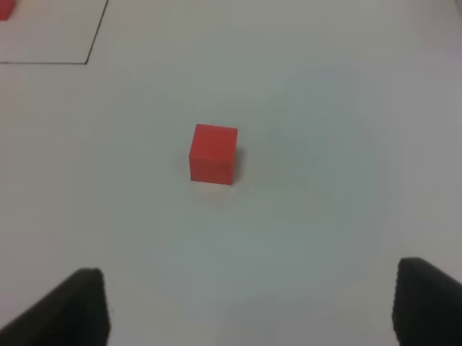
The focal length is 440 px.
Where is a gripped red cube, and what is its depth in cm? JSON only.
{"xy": [212, 154], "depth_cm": 38.3}
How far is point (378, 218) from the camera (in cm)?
40.2
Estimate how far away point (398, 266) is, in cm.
37.3
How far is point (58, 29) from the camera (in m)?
0.558
